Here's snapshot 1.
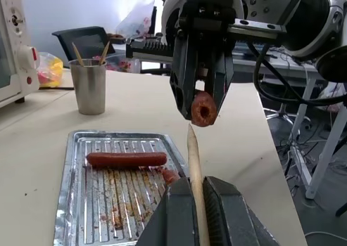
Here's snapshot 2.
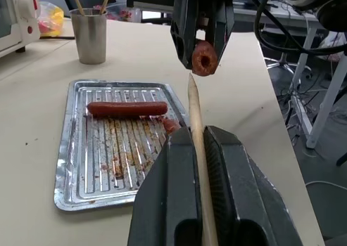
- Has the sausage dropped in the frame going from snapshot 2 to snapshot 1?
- Yes.
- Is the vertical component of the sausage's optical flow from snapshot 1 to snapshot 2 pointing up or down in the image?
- Up.
